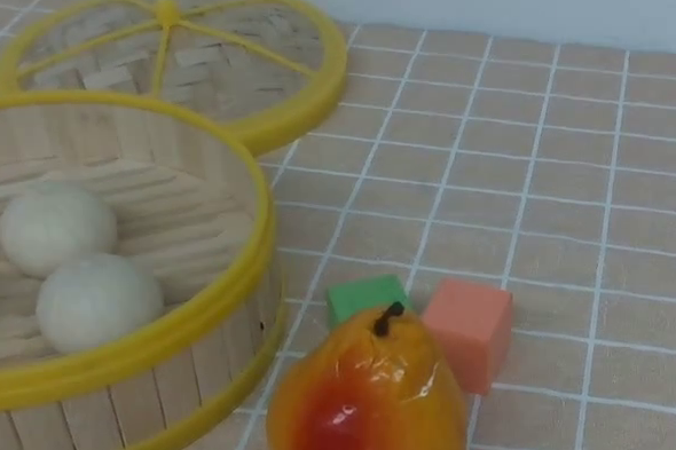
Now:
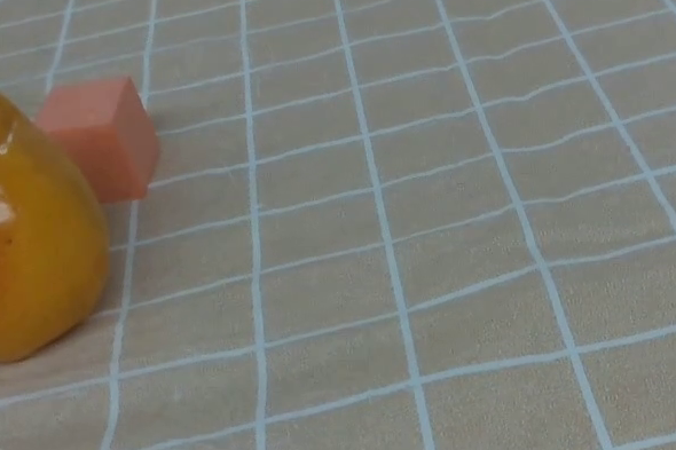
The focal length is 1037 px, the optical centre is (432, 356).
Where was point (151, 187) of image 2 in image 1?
[494, 387]
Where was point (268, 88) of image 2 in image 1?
[613, 318]
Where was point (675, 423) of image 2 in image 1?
out of view
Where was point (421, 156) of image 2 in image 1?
out of view
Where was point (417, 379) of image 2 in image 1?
out of view
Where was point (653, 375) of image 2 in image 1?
out of view
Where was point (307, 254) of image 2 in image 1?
out of view
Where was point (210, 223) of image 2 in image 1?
out of view
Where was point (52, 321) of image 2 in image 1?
out of view
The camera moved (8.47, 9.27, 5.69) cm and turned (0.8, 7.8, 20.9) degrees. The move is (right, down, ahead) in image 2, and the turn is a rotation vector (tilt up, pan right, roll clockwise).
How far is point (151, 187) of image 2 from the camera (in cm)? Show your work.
In image 1: (494, 387)
Lens distortion: small
With the camera's turn undone = (494, 387) rotated by (-0.8, -7.8, -20.9) degrees = (365, 403)
Parallax in y = 403 - 187 = 216 px
Pixels from centre = 403 - 356 = 47 px
Depth = (focal length * move down - pixels from centre * move ahead) / parallax = (1037 * 9.27 - 47 * 5.69) / 216 = (9612.99 - 267.43) / 216 = 9345.56 / 216 = 43.3 cm
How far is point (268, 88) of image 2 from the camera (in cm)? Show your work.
In image 1: (613, 318)
Lens distortion: small
With the camera's turn undone = (613, 318) rotated by (-0.8, -7.8, -20.9) degrees = (451, 297)
Parallax in y = 297 - 88 = 209 px
Pixels from centre = 297 - 356 = -59 px
Depth = (focal length * move down - pixels from centre * move ahead) / parallax = (1037 * 9.27 - (-59) * 5.69) / 209 = (9612.99 - (-335.71)) / 209 = 9948.7 / 209 = 47.6 cm
